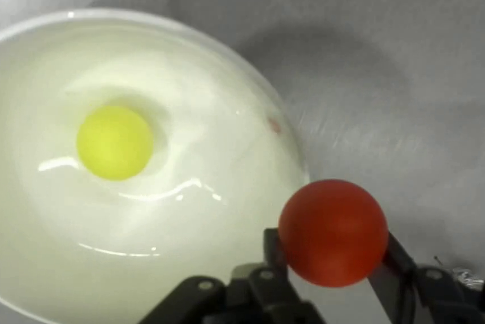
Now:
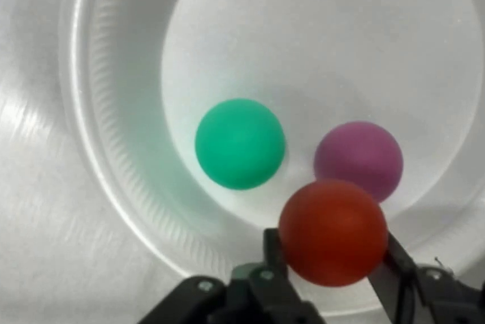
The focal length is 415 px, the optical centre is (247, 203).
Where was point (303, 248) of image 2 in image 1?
moved
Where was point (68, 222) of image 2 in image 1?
out of view
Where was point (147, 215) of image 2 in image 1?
out of view
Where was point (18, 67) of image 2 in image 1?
out of view
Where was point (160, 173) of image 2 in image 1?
out of view
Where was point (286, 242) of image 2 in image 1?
on the gripper
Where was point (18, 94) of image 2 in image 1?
out of view
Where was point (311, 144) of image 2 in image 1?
out of view
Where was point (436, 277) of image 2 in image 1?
on the gripper
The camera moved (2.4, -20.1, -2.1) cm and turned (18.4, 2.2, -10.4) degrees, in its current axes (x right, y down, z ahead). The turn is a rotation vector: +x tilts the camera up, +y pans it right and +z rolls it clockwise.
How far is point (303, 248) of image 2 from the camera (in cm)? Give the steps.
In image 1: it moved, so can't triangulate
Depth by eye ~ 14.0 cm
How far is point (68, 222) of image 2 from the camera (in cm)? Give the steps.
In image 1: out of view, so can't triangulate
Depth by eye ~ 21.0 cm
